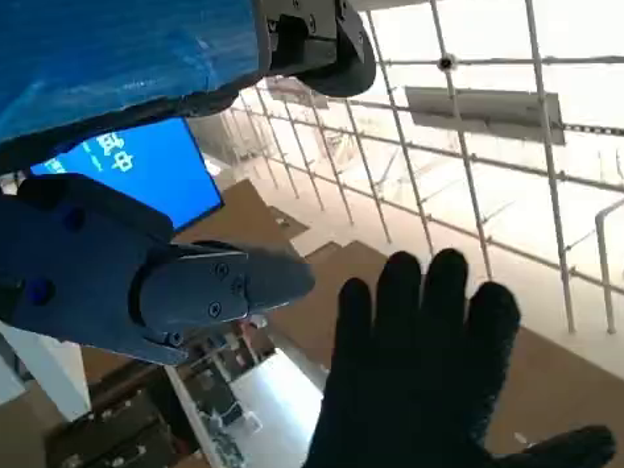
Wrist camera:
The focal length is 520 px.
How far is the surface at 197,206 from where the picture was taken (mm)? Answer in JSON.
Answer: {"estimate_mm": 1190}
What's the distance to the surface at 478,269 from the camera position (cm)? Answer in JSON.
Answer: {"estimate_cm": 361.3}
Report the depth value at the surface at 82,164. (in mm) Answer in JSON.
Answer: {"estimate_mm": 961}
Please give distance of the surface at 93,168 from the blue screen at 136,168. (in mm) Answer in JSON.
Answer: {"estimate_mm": 97}
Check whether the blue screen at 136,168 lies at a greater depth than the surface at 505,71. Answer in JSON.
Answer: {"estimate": false}
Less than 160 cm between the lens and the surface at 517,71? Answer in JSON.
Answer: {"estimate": false}
